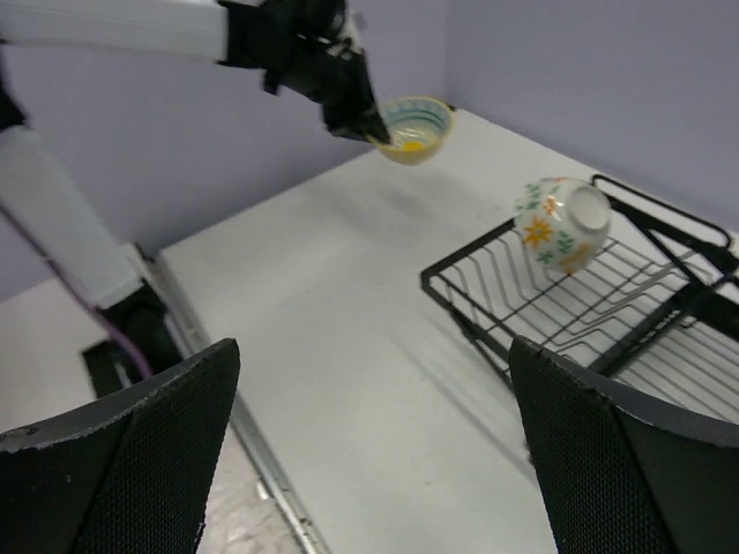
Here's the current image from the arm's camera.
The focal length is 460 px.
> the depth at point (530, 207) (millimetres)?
512 mm
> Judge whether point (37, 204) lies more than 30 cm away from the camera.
yes
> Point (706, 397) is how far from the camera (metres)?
0.48 m
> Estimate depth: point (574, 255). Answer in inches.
20 in
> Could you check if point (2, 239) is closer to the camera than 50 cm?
no
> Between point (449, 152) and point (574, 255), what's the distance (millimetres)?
462 mm
